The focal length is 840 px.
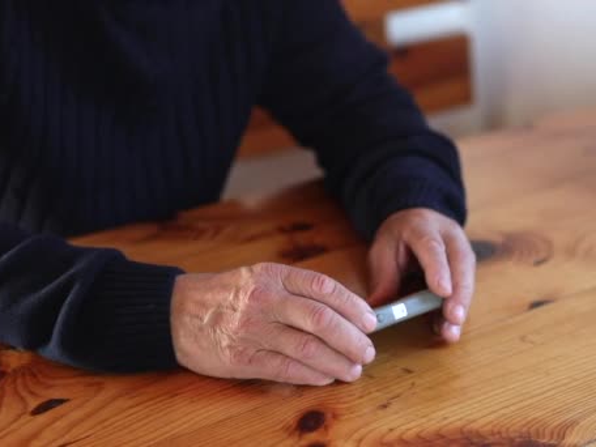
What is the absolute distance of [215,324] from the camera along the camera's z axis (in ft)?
2.21

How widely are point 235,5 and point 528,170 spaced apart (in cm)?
42

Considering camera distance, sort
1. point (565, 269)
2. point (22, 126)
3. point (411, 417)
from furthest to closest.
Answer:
point (22, 126)
point (565, 269)
point (411, 417)

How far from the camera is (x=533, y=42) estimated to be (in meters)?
1.60

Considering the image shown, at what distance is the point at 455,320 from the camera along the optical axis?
0.70 meters

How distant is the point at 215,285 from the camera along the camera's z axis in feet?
2.27

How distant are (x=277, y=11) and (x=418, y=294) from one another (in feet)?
1.58

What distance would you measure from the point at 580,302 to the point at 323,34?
49cm

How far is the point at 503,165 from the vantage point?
3.54ft

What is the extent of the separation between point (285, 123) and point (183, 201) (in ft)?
0.57

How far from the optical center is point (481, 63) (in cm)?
179

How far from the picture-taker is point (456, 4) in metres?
1.70

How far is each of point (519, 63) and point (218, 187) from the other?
78cm

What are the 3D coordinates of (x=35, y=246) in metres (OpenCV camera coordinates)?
(-0.23, 0.02, 0.72)

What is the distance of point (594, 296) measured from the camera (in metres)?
0.75

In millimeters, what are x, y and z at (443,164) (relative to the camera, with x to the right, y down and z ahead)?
(163, -67, 950)

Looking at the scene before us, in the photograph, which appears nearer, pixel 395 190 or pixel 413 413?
pixel 413 413

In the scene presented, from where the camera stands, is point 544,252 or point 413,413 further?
point 544,252

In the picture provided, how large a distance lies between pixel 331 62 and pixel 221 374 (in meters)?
0.51

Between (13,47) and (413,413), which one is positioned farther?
(13,47)

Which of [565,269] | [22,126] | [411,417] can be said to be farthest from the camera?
[22,126]

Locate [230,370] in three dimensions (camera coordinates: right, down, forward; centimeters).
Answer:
(-5, 12, 66)

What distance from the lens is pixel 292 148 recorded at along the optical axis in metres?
1.69
